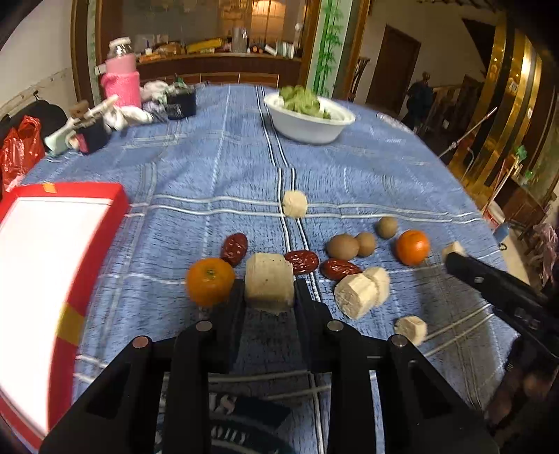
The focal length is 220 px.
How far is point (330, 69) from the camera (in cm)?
97.1
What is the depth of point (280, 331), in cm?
13.1
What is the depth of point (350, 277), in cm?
14.2
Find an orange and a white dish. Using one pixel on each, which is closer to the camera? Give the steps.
Orange: at (210, 278), depth: about 12.5 cm
White dish: at (297, 126), depth: about 28.1 cm
Depths: 12.5 < 28.1
Closer to the camera: orange
